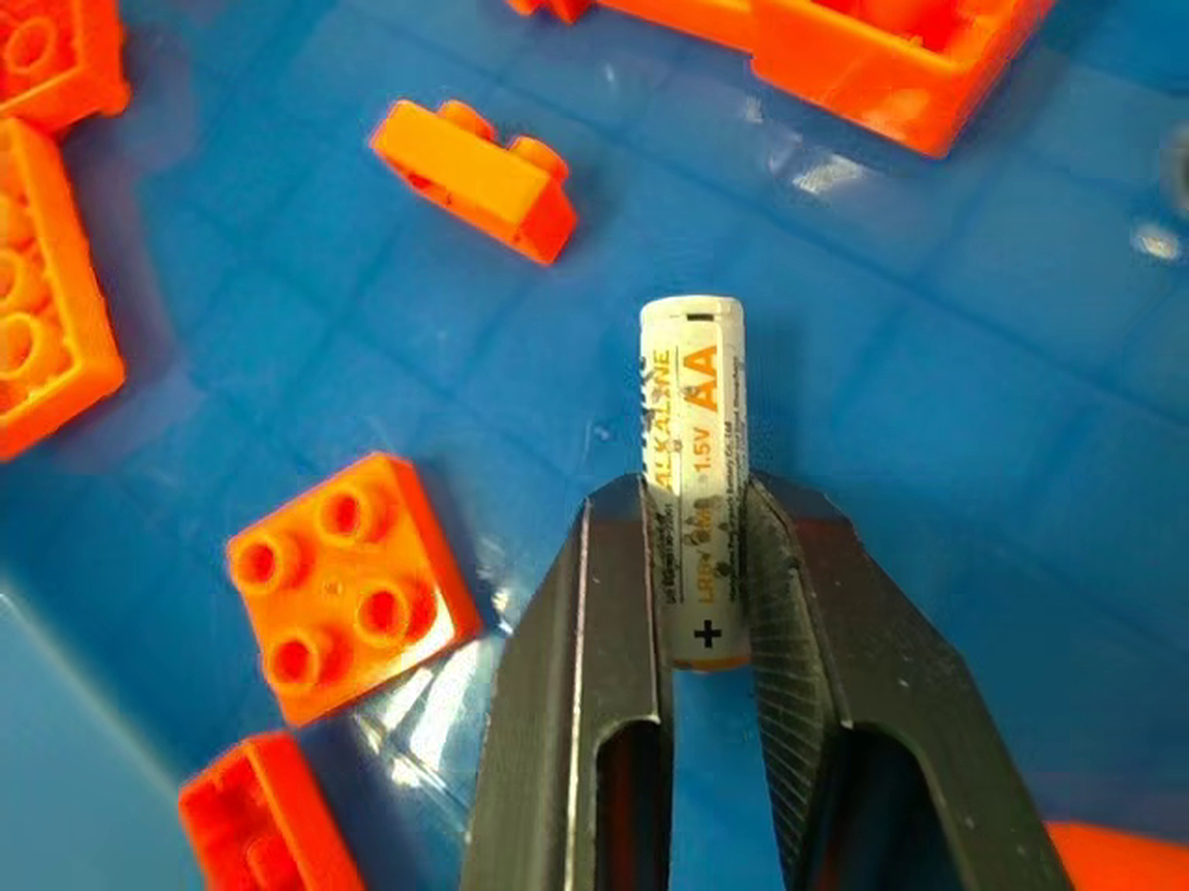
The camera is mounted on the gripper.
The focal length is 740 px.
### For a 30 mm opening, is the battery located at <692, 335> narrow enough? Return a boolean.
true

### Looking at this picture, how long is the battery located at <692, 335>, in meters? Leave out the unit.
0.050

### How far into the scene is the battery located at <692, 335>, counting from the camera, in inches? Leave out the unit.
4.0

